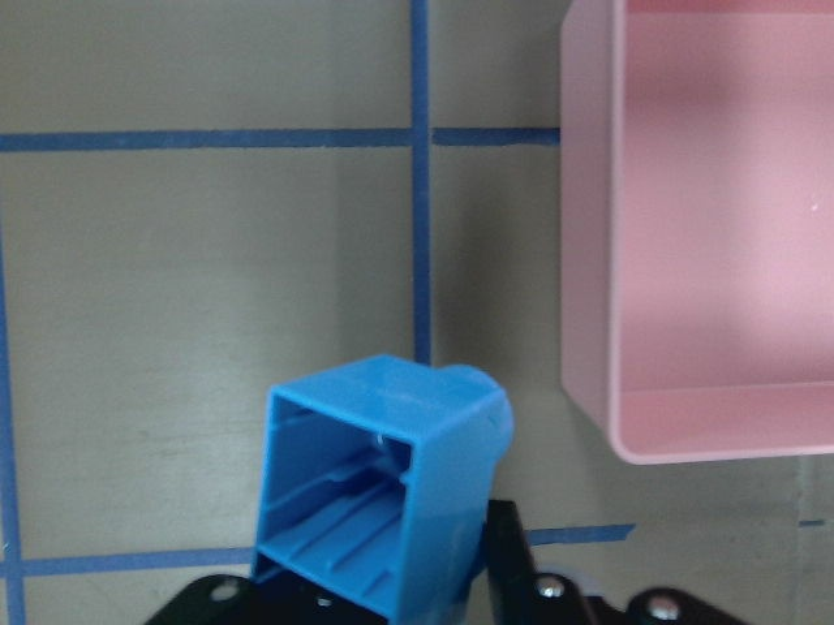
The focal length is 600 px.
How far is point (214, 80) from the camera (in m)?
0.340
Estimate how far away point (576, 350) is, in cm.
32.4
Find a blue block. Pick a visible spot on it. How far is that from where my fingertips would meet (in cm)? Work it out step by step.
Where the fingertips would meet: pixel (467, 531), depth ≈ 16.0 cm
Blue block: pixel (362, 541), depth ≈ 13.1 cm
Forward = object depth - fingertip depth = 13.1 - 16.0 = -2.9 cm
Right of the fingertips ≈ -2.5 cm
Down from the fingertips ≈ -0.8 cm
Straight-line distance = √(forward² + right² + down²) = √((-2.9)² + (-2.5)² + (-0.8)²) = 3.9 cm
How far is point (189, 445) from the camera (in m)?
0.352
